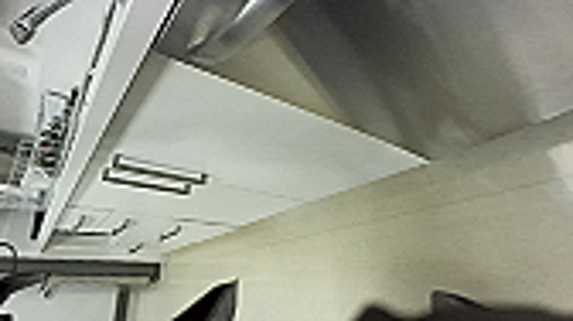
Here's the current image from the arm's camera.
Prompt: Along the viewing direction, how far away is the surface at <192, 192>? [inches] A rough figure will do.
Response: I'd estimate 39 in.

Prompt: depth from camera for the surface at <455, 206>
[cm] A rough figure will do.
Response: Somewhere near 84 cm.

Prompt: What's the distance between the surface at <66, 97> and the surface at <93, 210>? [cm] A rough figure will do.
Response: It's about 67 cm.

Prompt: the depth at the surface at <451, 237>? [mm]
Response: The depth is 832 mm.

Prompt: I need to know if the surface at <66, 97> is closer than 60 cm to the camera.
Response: No.

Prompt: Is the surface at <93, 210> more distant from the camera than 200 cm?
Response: No.

